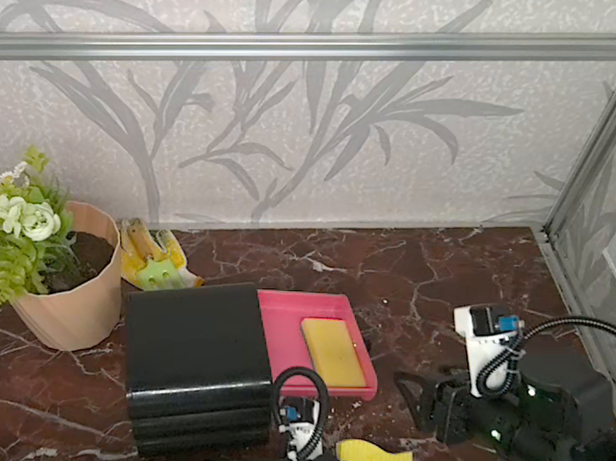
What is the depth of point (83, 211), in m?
1.023
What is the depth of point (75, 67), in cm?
101.3
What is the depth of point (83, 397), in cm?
99.6
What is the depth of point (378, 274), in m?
1.166
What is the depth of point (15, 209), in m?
0.803
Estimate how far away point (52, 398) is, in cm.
99.6
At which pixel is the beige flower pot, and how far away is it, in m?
(74, 315), 0.943 m
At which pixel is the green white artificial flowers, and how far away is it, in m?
(3, 238), 0.813 m
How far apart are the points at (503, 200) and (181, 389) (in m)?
0.799
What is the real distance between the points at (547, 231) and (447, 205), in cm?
21.4
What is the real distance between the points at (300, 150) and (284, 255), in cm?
19.8
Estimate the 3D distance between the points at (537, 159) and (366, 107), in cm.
35.4
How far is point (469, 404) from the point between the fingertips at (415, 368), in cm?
10.2
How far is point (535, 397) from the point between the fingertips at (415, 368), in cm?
19.7
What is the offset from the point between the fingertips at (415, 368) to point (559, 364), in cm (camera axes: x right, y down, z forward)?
6.9, -2.9, -18.7
